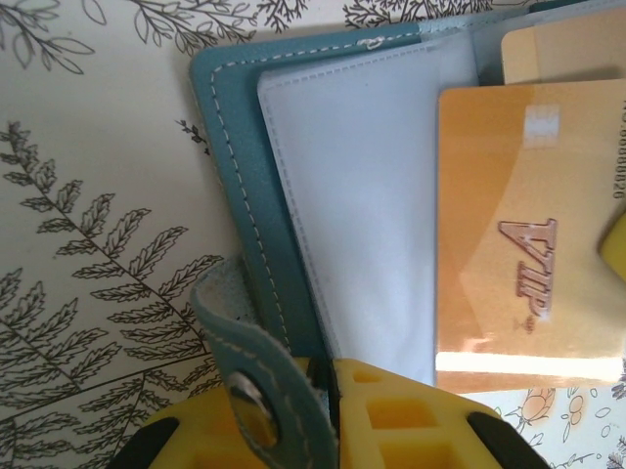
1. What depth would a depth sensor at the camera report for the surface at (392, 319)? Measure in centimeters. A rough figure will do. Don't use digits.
ten centimetres
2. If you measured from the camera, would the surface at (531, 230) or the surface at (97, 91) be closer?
the surface at (97, 91)
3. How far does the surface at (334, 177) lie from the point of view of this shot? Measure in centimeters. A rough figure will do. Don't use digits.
nine centimetres
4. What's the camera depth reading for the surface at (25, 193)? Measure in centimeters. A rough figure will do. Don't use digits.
seven centimetres
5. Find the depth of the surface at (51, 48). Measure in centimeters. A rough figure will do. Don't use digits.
seven centimetres
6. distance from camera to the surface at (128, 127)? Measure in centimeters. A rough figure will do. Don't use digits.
seven centimetres
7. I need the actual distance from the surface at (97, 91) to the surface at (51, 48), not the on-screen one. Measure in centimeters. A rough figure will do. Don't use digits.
one centimetre
